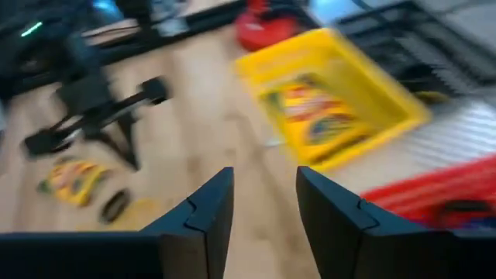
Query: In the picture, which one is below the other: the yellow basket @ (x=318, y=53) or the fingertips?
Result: The fingertips appear below the yellow basket @ (x=318, y=53) in the picture.
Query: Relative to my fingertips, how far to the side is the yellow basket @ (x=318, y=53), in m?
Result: Just about 0.072 m right.
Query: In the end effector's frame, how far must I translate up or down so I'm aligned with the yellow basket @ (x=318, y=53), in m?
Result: It's 0.046 m up.
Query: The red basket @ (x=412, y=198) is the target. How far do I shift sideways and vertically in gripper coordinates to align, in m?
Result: The gripper should go 0.128 m right and 0.064 m down.
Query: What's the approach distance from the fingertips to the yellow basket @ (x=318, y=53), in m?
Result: Approx. 0.219 m.
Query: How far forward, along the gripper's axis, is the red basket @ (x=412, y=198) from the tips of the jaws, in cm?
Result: Looks like 8.5 cm.
